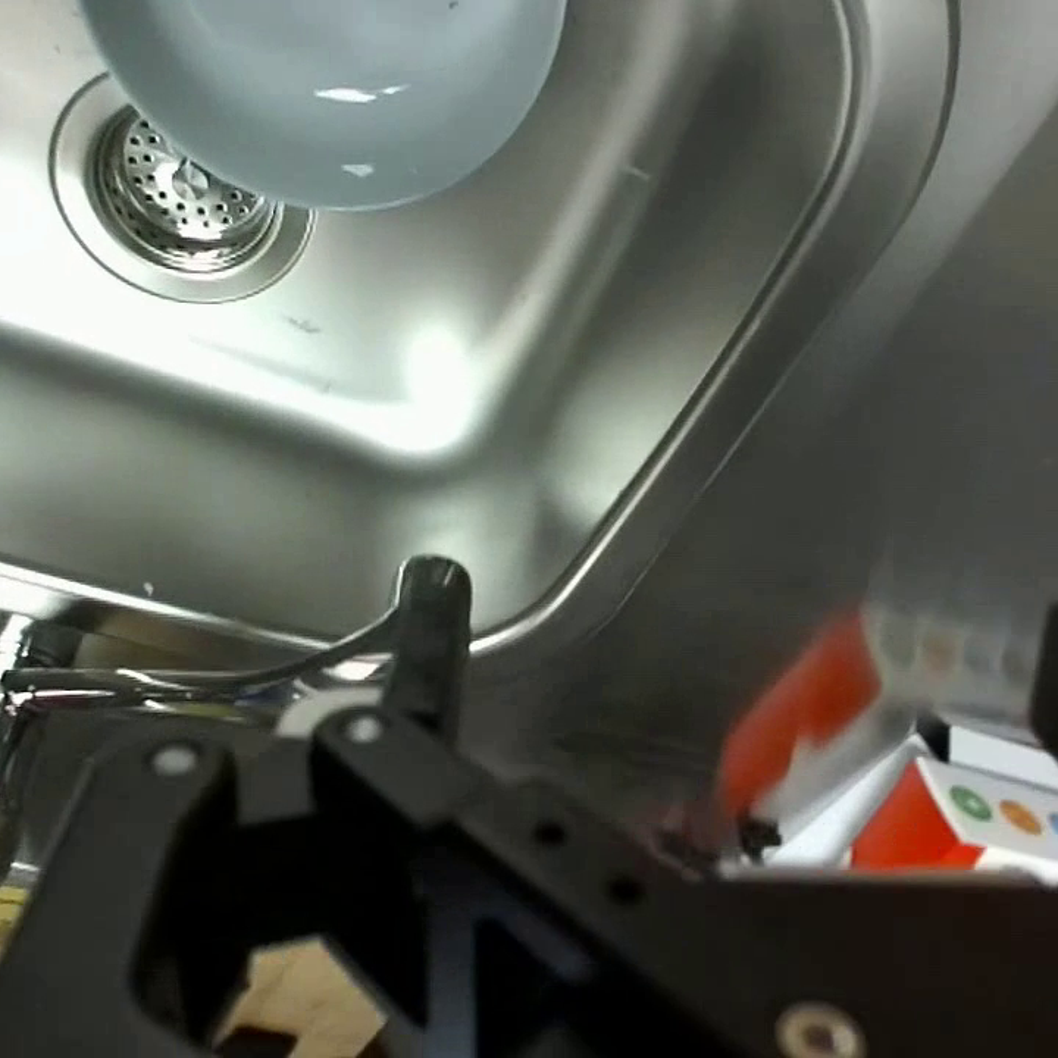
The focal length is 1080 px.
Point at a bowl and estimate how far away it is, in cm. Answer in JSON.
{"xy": [354, 105], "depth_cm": 49.8}
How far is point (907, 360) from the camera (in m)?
0.513
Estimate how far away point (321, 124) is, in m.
0.491
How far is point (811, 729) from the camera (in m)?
0.685
